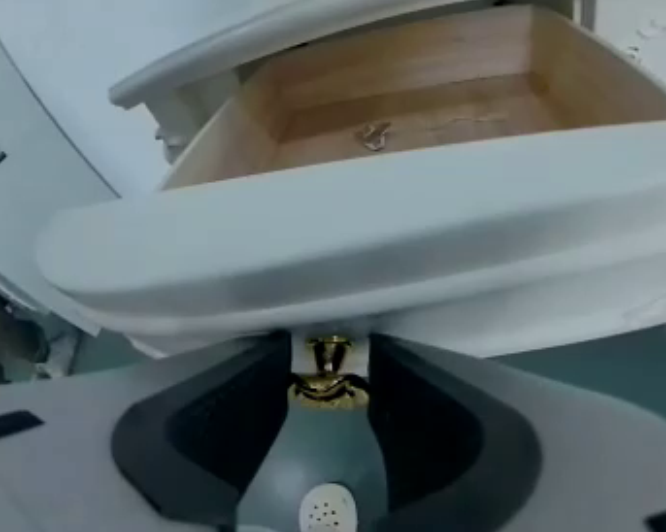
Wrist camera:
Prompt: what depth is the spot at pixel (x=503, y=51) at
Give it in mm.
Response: 209

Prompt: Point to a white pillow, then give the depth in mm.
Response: not in frame

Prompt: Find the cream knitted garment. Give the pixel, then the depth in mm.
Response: no cream knitted garment visible

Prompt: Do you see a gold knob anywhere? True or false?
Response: true

